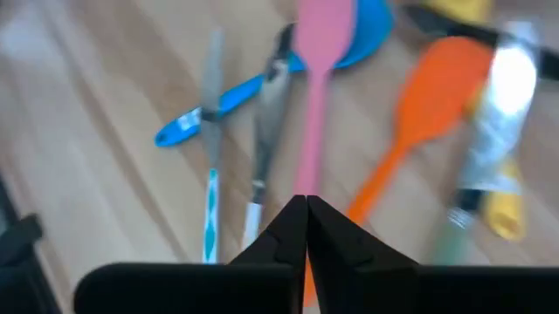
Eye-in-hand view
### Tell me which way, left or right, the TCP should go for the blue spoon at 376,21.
right

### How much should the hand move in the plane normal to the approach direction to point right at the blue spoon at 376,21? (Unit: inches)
right by 2.1 inches, then up by 2.9 inches

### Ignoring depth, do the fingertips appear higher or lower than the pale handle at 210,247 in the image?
higher

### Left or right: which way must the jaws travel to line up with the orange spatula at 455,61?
right

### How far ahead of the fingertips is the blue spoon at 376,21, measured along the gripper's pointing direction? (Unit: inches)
4.6 inches

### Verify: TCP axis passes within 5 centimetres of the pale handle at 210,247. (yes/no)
no

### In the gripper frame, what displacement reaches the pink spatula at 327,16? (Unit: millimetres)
right by 21 millimetres, then up by 78 millimetres, then forward by 118 millimetres

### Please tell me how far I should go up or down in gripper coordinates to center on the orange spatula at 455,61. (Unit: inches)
up by 2.0 inches

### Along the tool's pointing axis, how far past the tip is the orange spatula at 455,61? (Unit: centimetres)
8.9 centimetres

